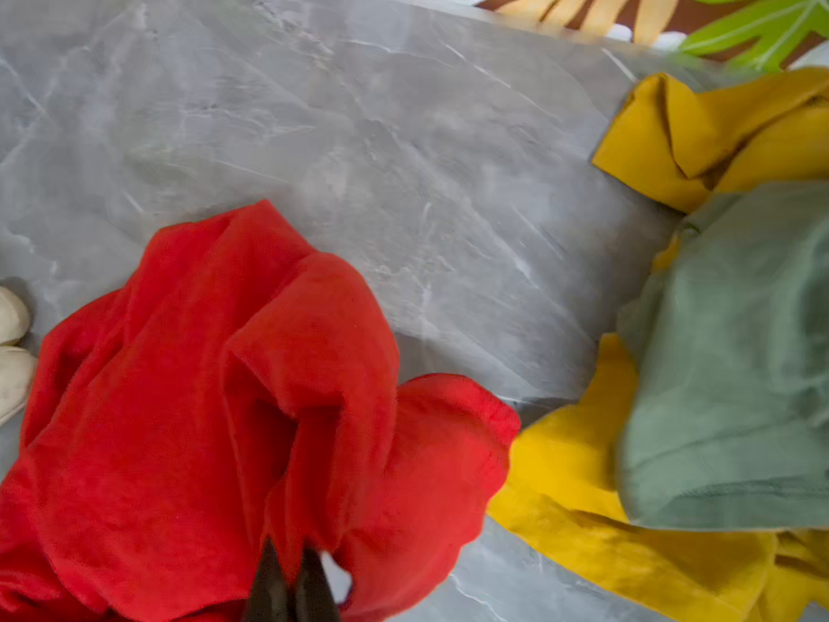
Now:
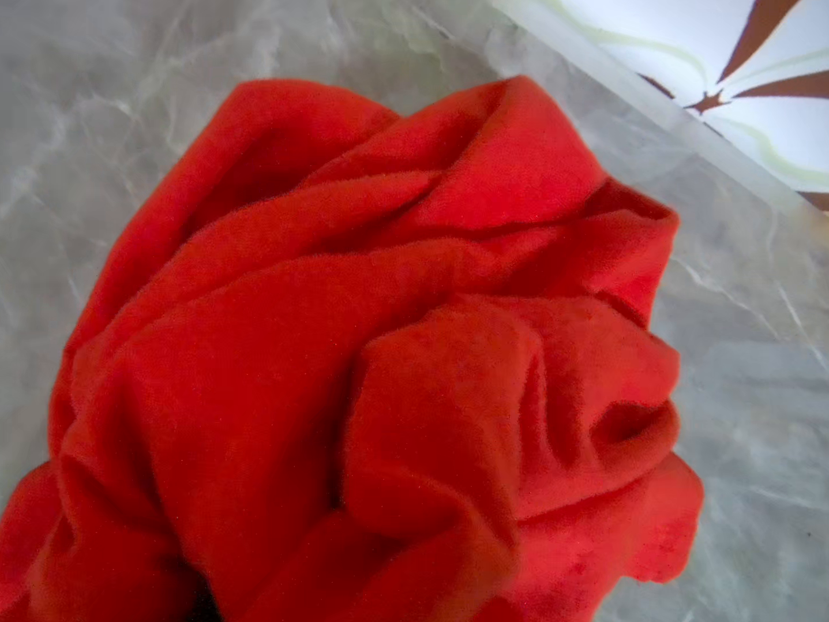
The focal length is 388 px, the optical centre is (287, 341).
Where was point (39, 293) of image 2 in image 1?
[67, 120]
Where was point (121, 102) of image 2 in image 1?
[85, 48]
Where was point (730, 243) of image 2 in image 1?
[407, 31]
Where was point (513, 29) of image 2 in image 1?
out of view
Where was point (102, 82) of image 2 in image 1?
[76, 43]
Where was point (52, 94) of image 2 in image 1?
[58, 51]
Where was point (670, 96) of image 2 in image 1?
out of view
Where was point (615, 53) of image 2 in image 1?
out of view
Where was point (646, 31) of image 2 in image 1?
out of view
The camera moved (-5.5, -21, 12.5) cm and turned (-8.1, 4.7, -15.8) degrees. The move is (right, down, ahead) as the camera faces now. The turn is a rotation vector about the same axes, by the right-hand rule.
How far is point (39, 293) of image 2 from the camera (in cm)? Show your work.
Match in image 1: (67, 120)
Lens distortion: small, but non-square pixels can throw off triangulation
Depth by eye ≈ 11.3 cm
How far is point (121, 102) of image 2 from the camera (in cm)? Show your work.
Match in image 1: (85, 48)
Lens distortion: small, but non-square pixels can throw off triangulation
Depth by eye ≈ 12.0 cm
